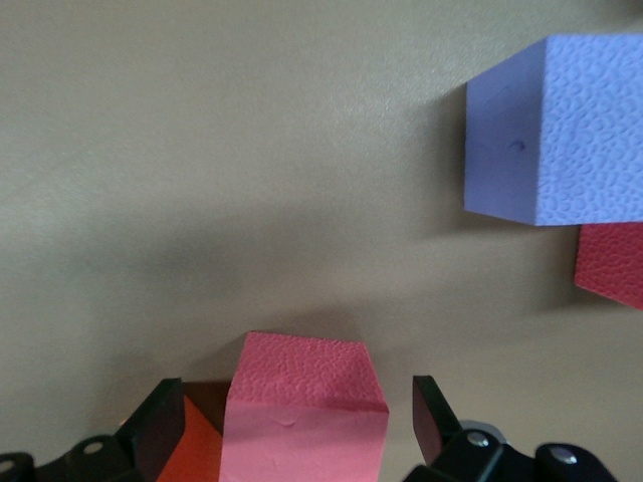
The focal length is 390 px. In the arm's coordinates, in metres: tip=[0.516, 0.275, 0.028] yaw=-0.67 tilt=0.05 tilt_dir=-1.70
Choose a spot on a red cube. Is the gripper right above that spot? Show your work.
Red cube: pixel (300, 416)
Where the gripper would land: (298, 384)
Offset right in the image ≈ 0.003 m
Offset up in the image ≈ 0.003 m
Image right, in the arm's axes = (cos(yaw), sin(yaw)) = (cos(-0.67), sin(-0.67)) = (0.784, -0.621)
Image up, in the arm's axes = (-sin(yaw), cos(yaw)) = (0.621, 0.784)
Move = offset right × image right + offset up × image up = 0.003 × (0.784, -0.621) + 0.003 × (0.621, 0.784) = (0.004, 0.000) m
Target = tip + move = (0.516, 0.275) + (0.004, 0.000) = (0.520, 0.275) m
Distance to move = √(0.004² + 0.000²) = 0.004 m
Lined up (within 0.02 m)? 0.004 < 0.02, so yes
